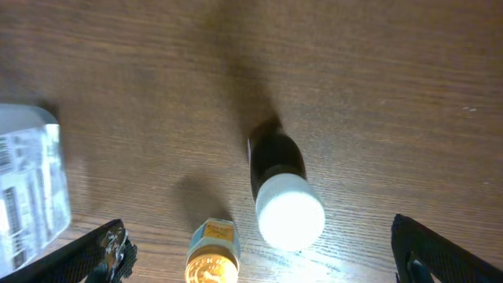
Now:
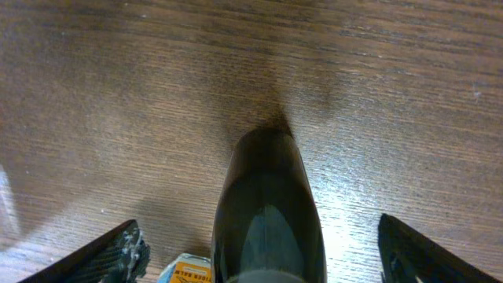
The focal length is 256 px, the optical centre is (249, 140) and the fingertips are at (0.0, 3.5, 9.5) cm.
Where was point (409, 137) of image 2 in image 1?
[351, 128]
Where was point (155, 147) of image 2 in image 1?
[195, 139]
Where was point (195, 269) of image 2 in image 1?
[219, 225]
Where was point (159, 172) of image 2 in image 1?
[196, 157]
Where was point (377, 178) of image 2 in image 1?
[334, 155]
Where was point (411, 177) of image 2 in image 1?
[355, 153]
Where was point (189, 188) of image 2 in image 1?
[216, 167]
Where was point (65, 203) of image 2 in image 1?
[126, 183]
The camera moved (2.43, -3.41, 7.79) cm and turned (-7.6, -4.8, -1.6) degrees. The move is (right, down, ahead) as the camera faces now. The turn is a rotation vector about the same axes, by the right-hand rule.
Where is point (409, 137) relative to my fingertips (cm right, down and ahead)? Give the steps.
In image 1: (351, 128)
Lens distortion: small
With the camera's turn undone = (351, 128) rotated by (7.6, 4.8, 1.6) degrees = (379, 96)
Disparity in y = 96 - 137 = -41 px
Pixels from centre = 96 - 140 = -44 px
Depth = (focal length * move down - pixels from centre * move ahead) / disparity = (256 * (-3.41) - (-44) * 7.79) / (-41) = (-872.96 - (-342.76)) / (-41) = -530.2 / (-41) = 12.9 cm
Right of the camera = (x - centre x) * depth / focal length = (409 - 249) * 12.9 / 256 = 8.1 cm
Down from the camera = (y - centre y) * depth / focal length = (137 - 140) * 12.9 / 256 = -0.2 cm
From the fingertips = (right, down, depth) - fingertips = (8.1, -0.2, 12.9) - (0.0, 3.5, 9.5) = (8.1, -3.7, 3.4) cm
Would closing now pinch that exact spot? no
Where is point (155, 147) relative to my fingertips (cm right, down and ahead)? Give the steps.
In image 1: (195, 139)
Lens distortion: small
With the camera's turn undone = (195, 139) rotated by (7.6, 4.8, 1.6) degrees = (217, 104)
Disparity in x = 217 - 155 = 62 px
Pixels from centre = 217 - 249 = -32 px
Depth = (focal length * move right - pixels from centre * move ahead) / disparity = (256 * 2.43 - (-32) * 7.79) / 62 = (622.08 - (-249.28)) / 62 = 871.36 / 62 = 14.1 cm
Right of the camera = (x - centre x) * depth / focal length = (155 - 249) * 14.1 / 256 = -5.2 cm
Down from the camera = (y - centre y) * depth / focal length = (147 - 140) * 14.1 / 256 = 0.4 cm
From the fingertips = (right, down, depth) - fingertips = (-5.2, 0.4, 14.1) - (0.0, 3.5, 9.5) = (-5.2, -3.1, 4.6) cm
Would closing now pinch that exact spot? no
